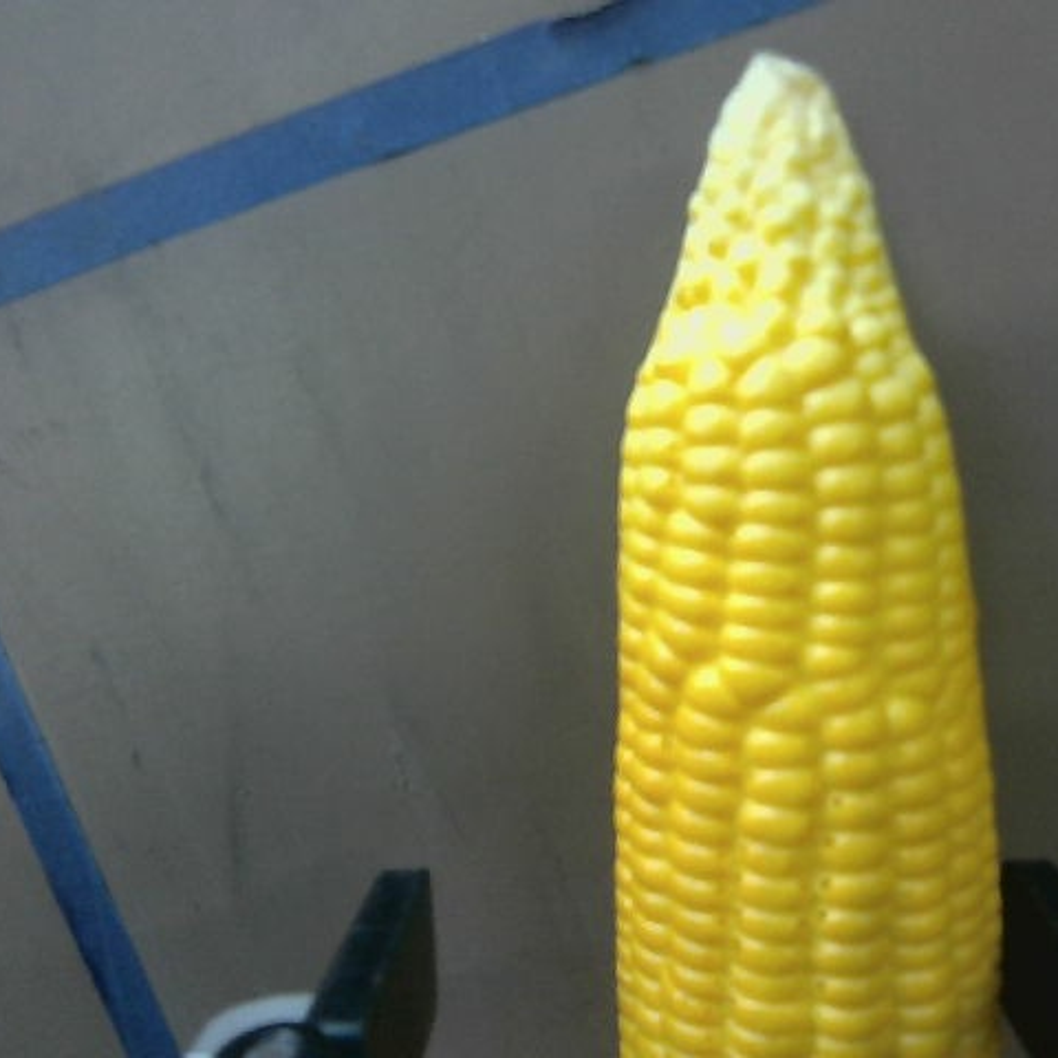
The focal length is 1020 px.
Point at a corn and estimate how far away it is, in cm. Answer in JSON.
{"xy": [807, 898], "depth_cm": 10.9}
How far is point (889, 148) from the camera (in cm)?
13.6
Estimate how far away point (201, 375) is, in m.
0.152
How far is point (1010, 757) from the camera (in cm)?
15.0
